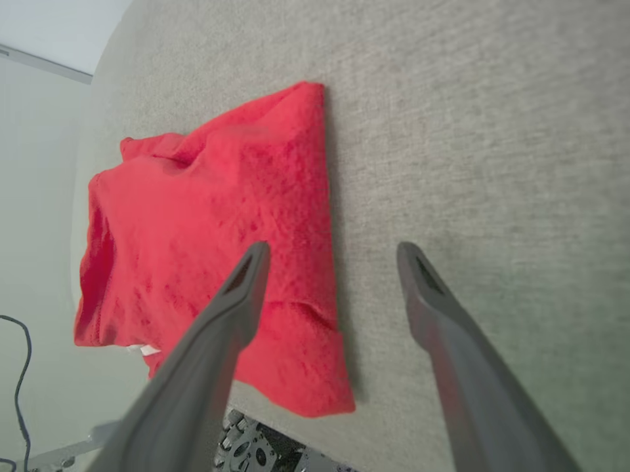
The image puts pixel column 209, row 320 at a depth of 7.7 centimetres.
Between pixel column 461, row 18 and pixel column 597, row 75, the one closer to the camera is pixel column 597, row 75.
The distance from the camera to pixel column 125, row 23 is 42.8 centimetres.
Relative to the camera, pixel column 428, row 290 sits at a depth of 8.3 centimetres.
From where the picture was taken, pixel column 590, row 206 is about 8.1 centimetres away.
